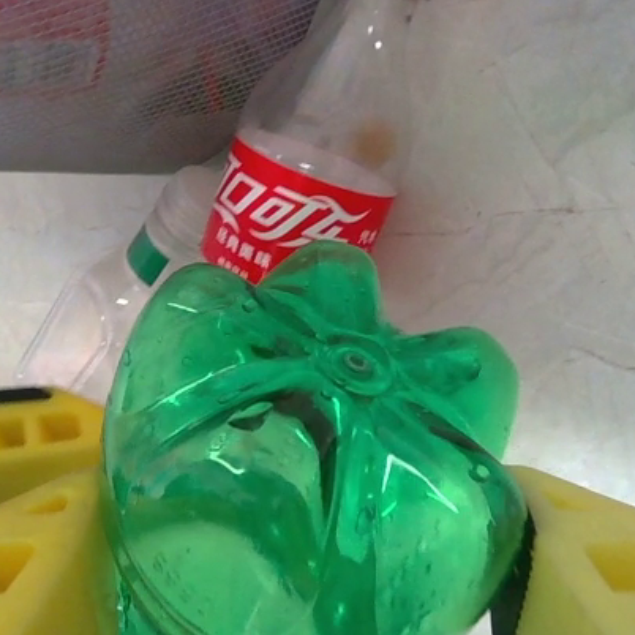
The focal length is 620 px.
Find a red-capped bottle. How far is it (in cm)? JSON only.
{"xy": [318, 160], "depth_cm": 20.5}
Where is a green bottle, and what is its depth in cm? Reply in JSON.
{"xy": [310, 496], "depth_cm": 7.4}
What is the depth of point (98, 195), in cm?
38.0
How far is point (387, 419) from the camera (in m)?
0.08
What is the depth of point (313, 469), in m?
0.08
